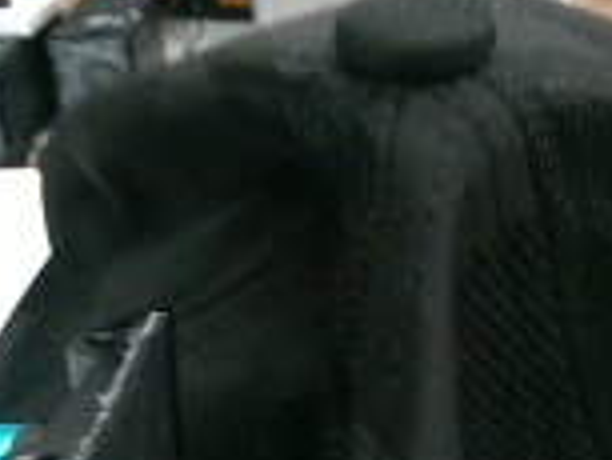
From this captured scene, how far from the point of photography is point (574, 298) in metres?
0.10

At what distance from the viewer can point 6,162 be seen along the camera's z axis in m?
1.47

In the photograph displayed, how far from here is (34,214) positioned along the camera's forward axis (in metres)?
0.34

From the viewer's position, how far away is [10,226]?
1.110 ft

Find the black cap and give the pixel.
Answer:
[514,250]

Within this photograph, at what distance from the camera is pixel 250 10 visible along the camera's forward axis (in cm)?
272.3
